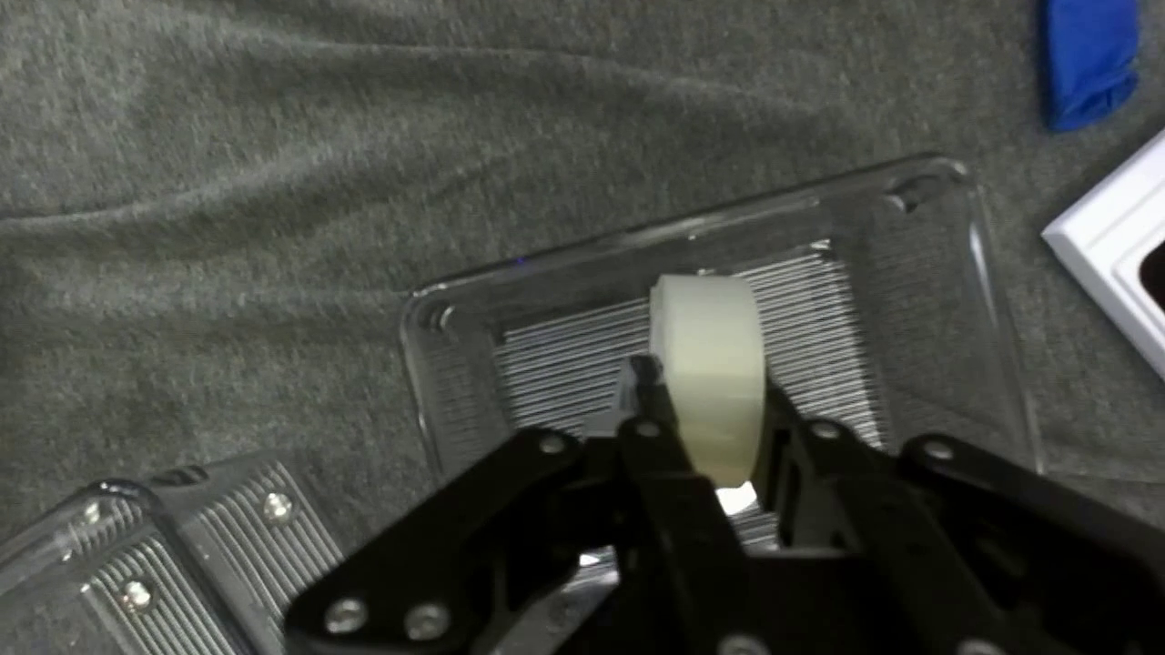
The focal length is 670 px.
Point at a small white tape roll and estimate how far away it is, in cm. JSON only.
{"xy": [705, 319], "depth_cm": 15.7}
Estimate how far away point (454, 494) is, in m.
0.107
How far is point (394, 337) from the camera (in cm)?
20.4
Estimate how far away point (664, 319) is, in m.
0.161
